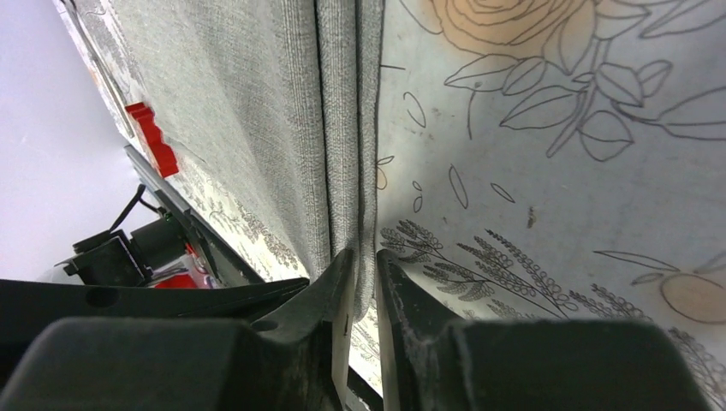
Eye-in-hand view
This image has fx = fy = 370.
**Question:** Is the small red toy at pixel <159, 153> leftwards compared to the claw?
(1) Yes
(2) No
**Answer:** 1

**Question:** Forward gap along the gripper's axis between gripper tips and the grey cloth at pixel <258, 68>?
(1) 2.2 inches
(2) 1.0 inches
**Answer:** 1

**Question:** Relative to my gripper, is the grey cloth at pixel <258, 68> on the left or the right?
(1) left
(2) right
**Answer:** 1

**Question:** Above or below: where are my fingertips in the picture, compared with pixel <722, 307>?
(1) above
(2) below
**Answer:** 1

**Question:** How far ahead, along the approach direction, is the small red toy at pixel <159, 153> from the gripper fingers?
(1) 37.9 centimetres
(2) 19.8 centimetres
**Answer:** 2

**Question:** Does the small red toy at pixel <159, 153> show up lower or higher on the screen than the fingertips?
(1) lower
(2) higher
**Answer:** 2

